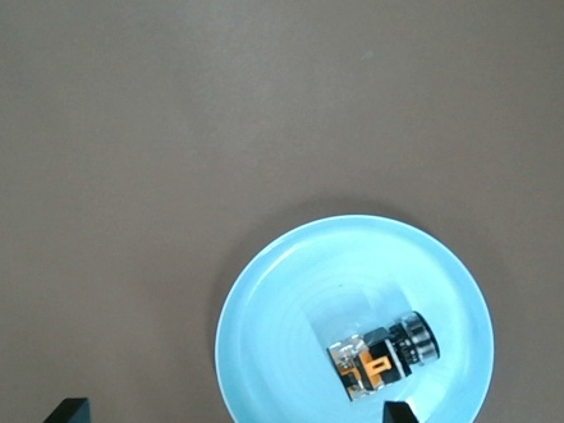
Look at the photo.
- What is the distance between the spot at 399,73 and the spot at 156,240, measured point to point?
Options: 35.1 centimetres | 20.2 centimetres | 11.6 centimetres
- 20.2 centimetres
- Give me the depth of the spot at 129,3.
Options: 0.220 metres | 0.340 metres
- 0.340 metres
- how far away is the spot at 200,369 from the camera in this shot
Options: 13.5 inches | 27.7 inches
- 13.5 inches
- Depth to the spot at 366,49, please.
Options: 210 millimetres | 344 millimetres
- 344 millimetres
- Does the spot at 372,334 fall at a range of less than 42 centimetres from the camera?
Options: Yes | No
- Yes
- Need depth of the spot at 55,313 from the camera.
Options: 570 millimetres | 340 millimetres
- 340 millimetres
